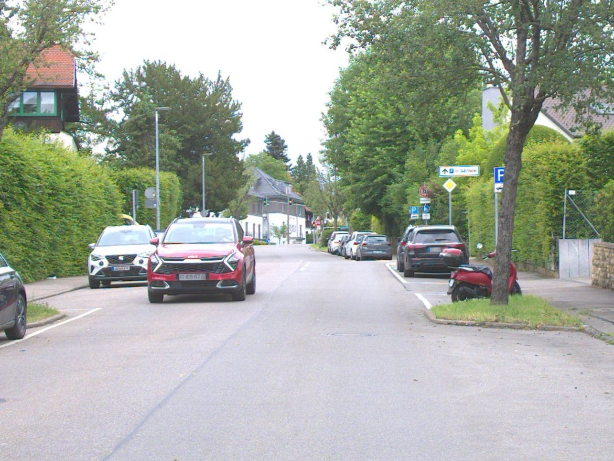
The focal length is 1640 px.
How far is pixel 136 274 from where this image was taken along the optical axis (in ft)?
131

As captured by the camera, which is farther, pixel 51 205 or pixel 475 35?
pixel 51 205

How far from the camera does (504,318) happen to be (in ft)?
84.0

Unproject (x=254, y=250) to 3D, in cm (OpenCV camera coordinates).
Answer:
(-104, 40, 3246)

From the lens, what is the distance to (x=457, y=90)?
29.4 metres

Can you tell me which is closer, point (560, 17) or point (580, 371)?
point (580, 371)

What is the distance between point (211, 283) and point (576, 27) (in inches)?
334

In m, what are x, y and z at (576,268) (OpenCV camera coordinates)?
(6.88, 0.96, 41.63)

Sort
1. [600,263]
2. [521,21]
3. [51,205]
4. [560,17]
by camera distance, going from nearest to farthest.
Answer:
[560,17] < [521,21] < [600,263] < [51,205]

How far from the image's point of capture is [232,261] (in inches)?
1252

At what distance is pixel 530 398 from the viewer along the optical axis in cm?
1478

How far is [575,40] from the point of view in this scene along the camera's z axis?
26631mm

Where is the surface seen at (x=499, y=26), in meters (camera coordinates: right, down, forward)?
(3.35, -3.54, 28.54)

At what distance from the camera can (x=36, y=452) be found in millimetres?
11313

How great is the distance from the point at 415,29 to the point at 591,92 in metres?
2.89

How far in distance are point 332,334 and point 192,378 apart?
7.21 m

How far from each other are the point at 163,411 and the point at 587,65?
13.5m

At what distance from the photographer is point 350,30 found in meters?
27.0

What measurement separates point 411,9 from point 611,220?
31.3ft

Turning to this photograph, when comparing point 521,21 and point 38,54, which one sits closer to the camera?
point 38,54

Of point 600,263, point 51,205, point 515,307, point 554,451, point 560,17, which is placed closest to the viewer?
point 554,451

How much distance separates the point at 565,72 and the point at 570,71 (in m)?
0.46

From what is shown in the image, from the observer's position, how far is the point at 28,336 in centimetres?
2325
